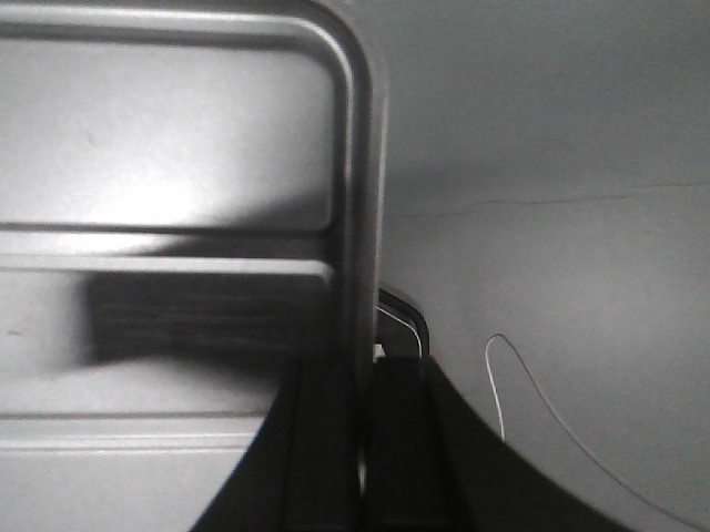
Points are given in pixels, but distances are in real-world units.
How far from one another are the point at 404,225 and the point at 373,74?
0.906 metres

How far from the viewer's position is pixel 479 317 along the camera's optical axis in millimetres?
1019

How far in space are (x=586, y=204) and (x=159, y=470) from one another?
0.964 meters

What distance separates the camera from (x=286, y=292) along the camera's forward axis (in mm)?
118

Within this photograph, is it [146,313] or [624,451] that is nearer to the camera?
[146,313]

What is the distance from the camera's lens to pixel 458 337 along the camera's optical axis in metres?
1.025

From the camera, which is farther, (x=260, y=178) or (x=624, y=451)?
(x=624, y=451)

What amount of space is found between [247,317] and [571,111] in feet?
3.091

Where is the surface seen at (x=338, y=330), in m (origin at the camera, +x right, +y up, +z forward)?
(-0.003, -0.019, 0.125)

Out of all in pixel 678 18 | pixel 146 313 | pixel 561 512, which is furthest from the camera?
pixel 678 18

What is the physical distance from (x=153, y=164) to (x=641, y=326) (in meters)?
1.104

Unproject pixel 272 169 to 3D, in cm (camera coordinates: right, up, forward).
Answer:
(-1.7, 1.7, 11.5)

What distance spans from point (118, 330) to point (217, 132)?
46 mm

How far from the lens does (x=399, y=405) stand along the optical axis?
0.320 feet

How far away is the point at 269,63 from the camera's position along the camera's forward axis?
11.5 cm

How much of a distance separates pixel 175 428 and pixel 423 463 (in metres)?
0.069

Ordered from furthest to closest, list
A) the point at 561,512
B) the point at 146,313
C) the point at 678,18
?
the point at 678,18
the point at 146,313
the point at 561,512

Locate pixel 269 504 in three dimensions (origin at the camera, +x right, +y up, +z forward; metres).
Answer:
(-0.011, -0.033, 0.071)

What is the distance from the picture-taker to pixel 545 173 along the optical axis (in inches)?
37.76

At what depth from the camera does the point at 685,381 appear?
1057 mm

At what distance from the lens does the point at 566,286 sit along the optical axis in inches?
39.89

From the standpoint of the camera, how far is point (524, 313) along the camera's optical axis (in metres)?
1.020

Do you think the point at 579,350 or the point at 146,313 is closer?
the point at 146,313
